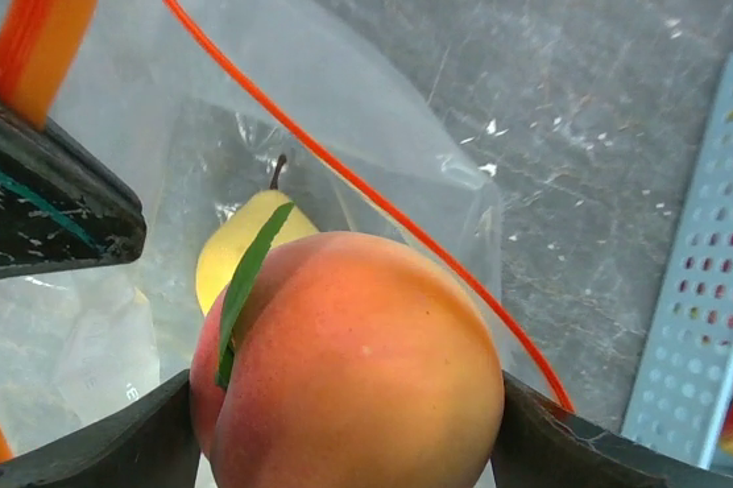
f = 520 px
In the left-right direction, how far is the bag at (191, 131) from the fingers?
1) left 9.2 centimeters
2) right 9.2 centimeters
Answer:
1
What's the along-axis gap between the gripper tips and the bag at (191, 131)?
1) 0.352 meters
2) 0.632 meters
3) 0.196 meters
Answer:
3
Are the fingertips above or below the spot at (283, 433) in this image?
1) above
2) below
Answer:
1
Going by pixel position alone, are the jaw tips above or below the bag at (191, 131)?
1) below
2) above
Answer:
1
